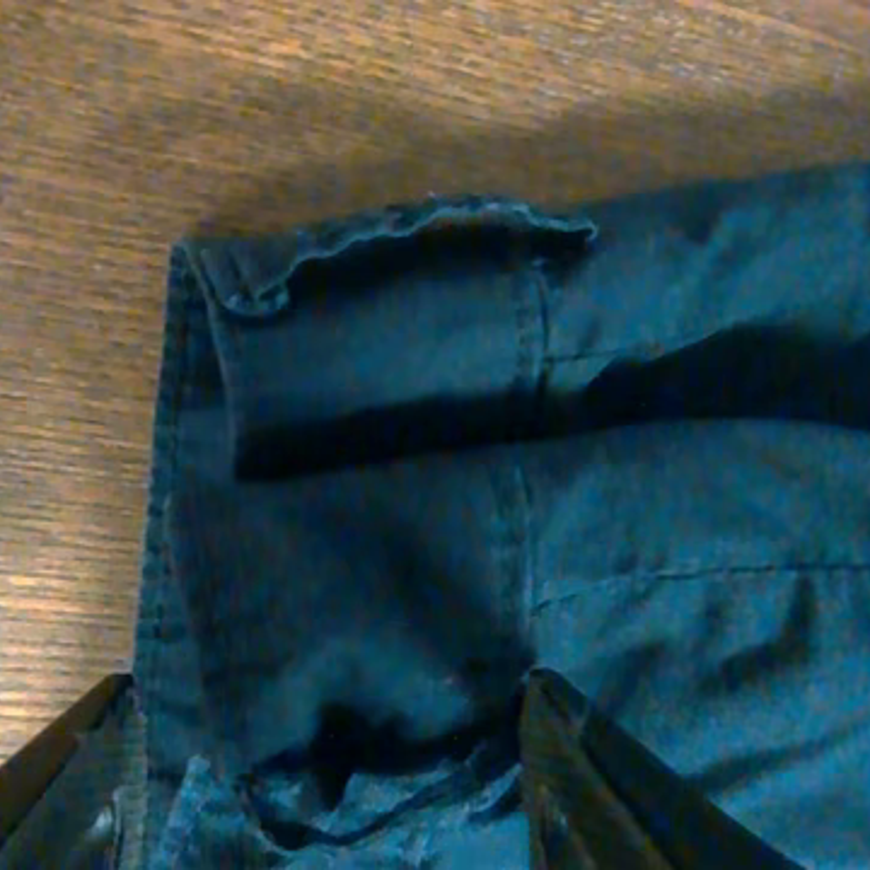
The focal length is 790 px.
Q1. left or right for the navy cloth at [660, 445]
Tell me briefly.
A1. From what I can see, right.

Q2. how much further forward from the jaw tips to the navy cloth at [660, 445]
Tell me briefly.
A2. That'd be 27 millimeters.

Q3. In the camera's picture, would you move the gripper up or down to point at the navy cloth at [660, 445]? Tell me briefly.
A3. Direction: up.

